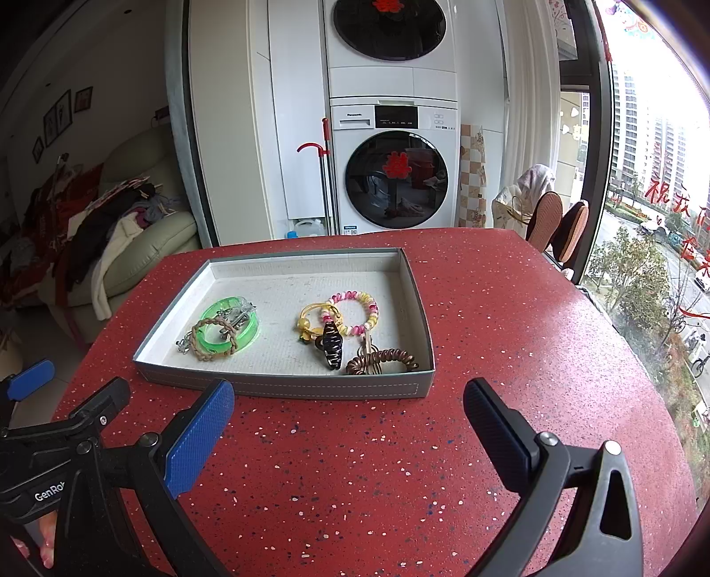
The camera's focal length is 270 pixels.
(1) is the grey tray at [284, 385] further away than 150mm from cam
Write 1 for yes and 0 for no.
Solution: 1
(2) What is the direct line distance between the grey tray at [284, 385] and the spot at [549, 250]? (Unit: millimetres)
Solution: Approximately 1034mm
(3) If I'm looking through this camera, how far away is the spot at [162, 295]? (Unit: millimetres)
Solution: Approximately 377mm
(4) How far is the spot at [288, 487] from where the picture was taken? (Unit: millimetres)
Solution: Approximately 159mm
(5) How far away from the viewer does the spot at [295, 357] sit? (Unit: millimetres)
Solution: Approximately 258mm
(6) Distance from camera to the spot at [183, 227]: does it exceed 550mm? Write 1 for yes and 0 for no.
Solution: 1
